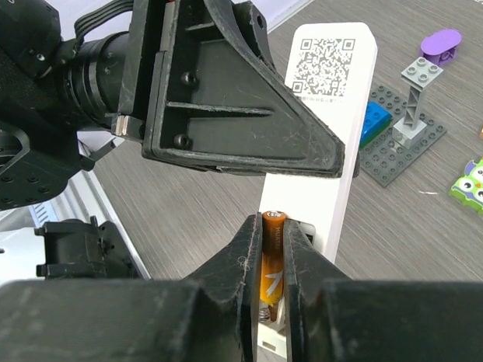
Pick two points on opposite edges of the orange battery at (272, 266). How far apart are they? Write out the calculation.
True span ≈ 4.0 cm
Edges: (271, 305), (274, 211)
Span in the image = √((274 - 271)² + (305 - 211)²) = 94 px
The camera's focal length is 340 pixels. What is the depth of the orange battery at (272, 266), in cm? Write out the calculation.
Depth = focal length × true span / span in the image = 340 × 4.0 / 94 = 14.5 cm
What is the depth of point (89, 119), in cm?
20.6
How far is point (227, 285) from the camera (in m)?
0.075
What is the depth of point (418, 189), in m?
0.460
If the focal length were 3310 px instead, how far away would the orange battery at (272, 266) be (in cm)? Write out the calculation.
Depth = focal length × true span / span in the image = 3310 × 4.0 / 94 = 140.9 cm
